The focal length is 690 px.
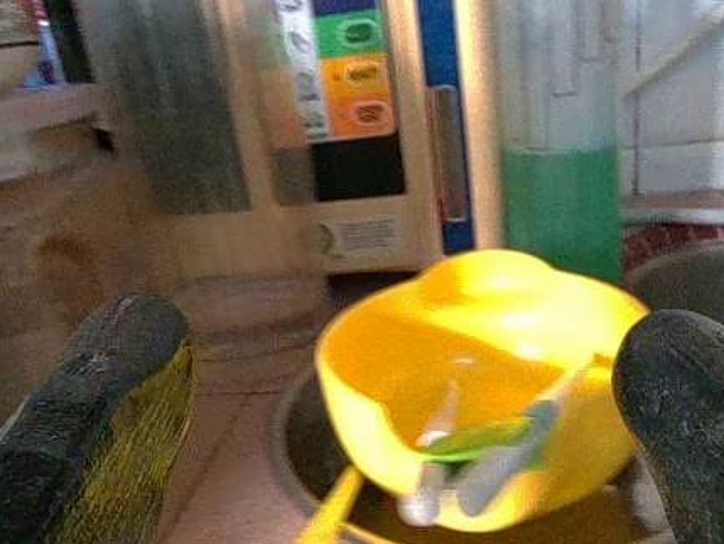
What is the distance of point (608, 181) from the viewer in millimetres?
344

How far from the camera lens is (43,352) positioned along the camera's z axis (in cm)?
27.6

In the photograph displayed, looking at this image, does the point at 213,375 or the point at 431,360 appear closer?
the point at 431,360

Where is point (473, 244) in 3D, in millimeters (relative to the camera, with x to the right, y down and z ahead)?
(61, -15, 368)

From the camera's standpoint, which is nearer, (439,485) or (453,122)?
(439,485)

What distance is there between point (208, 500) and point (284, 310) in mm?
114

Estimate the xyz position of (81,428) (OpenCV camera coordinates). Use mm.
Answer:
(-29, 16, 69)

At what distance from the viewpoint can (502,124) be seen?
344 millimetres

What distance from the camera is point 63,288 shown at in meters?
0.277

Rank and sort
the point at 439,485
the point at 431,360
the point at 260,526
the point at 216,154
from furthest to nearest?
the point at 216,154 → the point at 431,360 → the point at 260,526 → the point at 439,485

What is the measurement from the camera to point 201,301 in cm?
33.3

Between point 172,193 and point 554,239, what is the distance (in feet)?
0.630

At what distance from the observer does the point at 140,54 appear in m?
0.290

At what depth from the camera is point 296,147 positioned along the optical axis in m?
0.339

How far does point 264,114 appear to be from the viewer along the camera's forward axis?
31.8 centimetres

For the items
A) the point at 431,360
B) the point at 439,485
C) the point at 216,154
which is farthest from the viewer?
the point at 216,154

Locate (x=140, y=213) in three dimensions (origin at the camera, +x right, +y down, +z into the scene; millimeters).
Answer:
(-102, -27, 312)

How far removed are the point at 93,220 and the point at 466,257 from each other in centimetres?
16.0

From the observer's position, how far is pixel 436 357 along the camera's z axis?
273mm

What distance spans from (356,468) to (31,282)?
0.493 ft

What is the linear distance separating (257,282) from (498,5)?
0.583 feet

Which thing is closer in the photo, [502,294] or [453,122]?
[502,294]

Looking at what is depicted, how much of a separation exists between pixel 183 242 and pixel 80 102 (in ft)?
0.248
